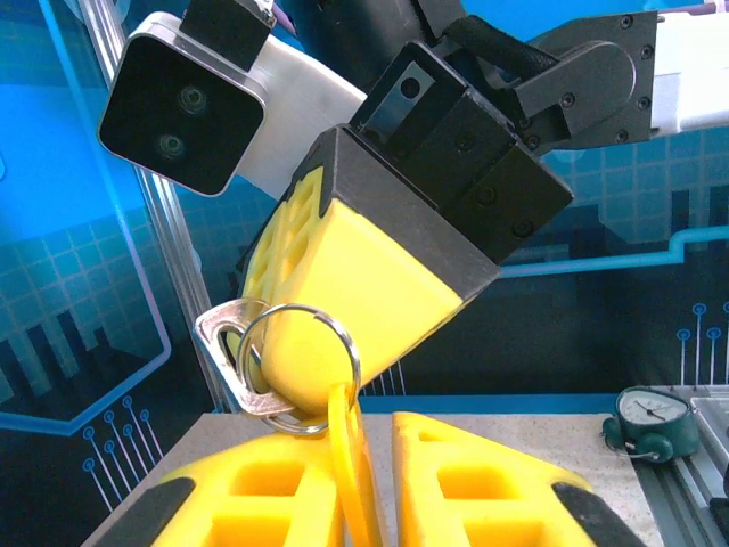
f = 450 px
In terms of distance to the camera, between pixel (668, 463) and pixel (271, 130) the larger belongs to pixel (668, 463).
Of pixel (663, 475) and pixel (387, 262), the more remote from the camera is pixel (663, 475).
From the look of it, pixel (540, 291) is 662 mm from the camera.
A straight line from pixel (271, 130) to pixel (540, 291) would be 591 mm long.
Relative to the camera, pixel (459, 21) sits at a depth of 198 mm.
